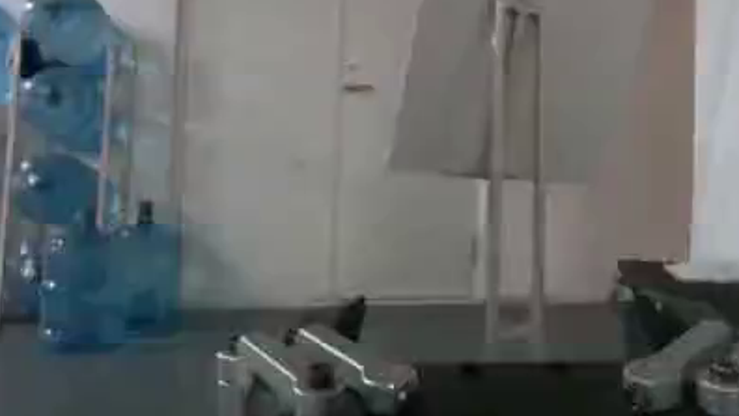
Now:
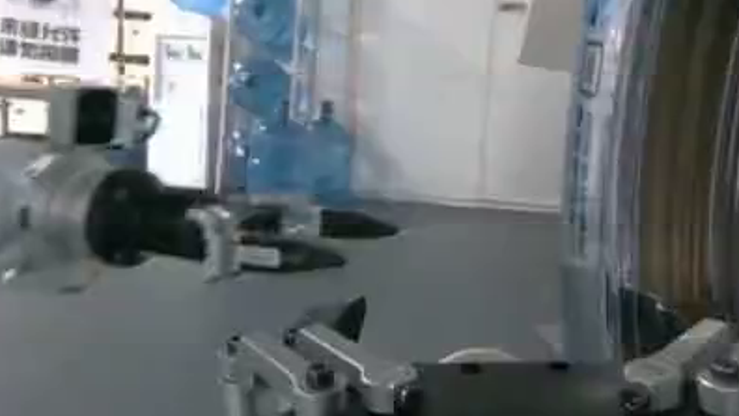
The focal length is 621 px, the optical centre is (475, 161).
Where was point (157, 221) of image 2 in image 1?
out of view
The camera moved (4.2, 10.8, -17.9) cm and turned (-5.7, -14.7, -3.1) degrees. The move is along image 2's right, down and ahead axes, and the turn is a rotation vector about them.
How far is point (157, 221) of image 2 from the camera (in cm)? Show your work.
Match in image 1: out of view, so can't triangulate
Estimated depth ≈ 39.7 cm
